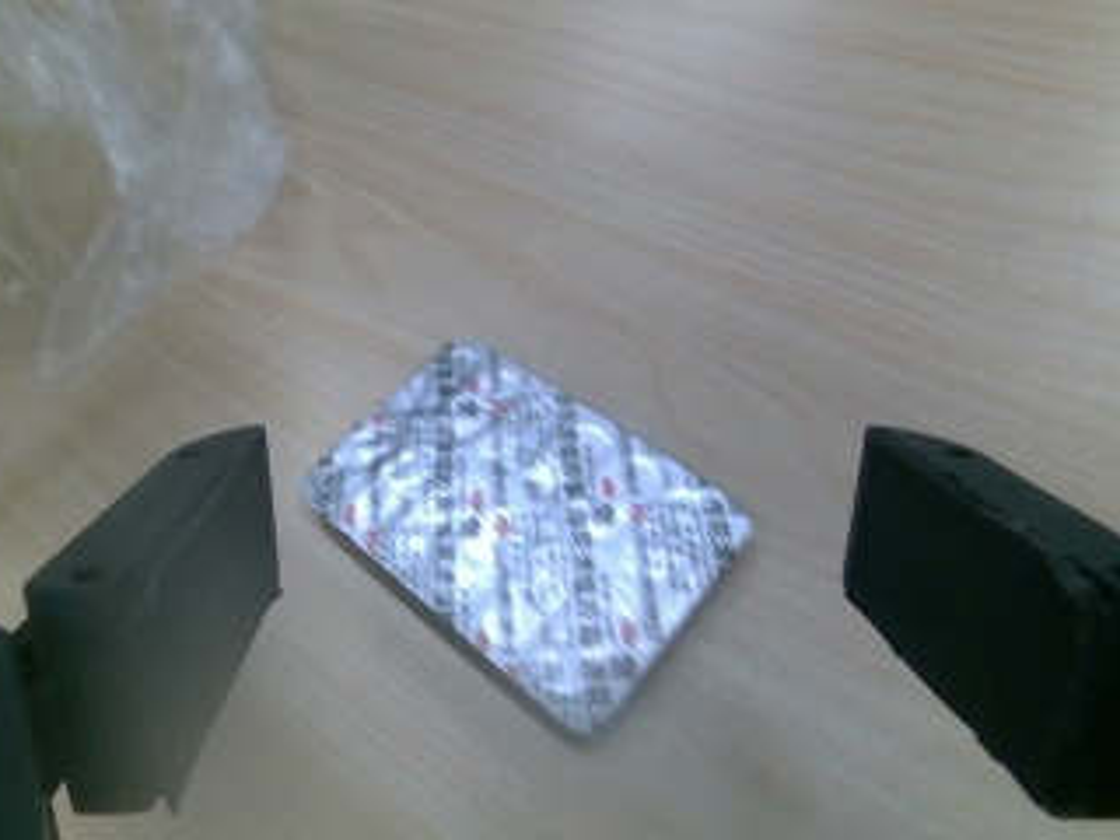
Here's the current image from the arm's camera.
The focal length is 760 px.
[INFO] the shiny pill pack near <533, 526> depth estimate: 16.3 centimeters.
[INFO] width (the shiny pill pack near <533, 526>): 6.0 centimeters.
